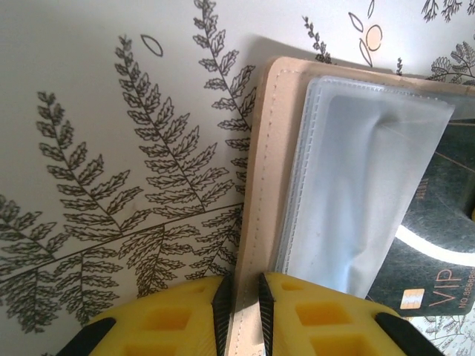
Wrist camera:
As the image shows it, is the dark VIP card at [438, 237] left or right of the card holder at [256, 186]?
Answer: right
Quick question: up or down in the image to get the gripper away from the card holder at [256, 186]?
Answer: down
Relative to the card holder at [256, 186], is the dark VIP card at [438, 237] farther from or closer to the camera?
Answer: farther
